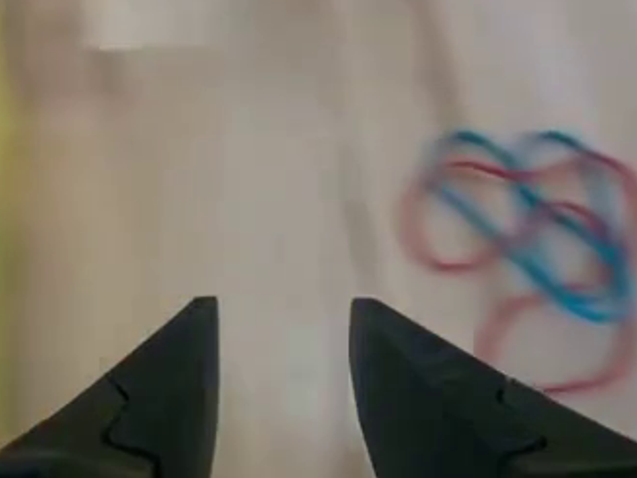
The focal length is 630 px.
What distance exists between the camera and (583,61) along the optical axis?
0.814 feet

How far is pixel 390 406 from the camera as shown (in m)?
0.09

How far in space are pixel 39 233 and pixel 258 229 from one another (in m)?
0.07

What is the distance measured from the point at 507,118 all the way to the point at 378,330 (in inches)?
6.43

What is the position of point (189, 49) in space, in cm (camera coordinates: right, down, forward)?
(-4.7, -6.9, 22.2)

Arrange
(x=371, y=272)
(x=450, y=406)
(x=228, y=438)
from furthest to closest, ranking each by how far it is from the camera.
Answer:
(x=371, y=272) > (x=228, y=438) > (x=450, y=406)

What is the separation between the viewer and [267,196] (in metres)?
0.21

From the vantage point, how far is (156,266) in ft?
0.65

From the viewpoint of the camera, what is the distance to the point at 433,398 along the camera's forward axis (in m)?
0.08

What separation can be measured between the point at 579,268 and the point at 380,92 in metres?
0.09

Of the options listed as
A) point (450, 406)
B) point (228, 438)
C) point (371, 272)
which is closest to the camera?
point (450, 406)

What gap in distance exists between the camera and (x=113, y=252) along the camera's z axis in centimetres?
19.7

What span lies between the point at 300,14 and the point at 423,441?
7.47 inches

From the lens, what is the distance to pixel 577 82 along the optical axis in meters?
0.24

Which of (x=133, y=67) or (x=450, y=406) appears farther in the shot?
(x=133, y=67)

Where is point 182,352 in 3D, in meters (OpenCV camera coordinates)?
(-0.018, 0.015, 0.081)

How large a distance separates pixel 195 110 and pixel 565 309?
13.9 cm

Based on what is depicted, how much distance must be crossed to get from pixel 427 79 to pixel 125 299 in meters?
0.13

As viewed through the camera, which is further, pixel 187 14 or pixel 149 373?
pixel 187 14

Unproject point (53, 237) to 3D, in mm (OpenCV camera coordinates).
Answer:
(-86, 0, 195)

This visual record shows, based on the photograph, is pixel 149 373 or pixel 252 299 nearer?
pixel 149 373

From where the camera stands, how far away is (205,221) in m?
0.20

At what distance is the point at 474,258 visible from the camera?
0.22 meters
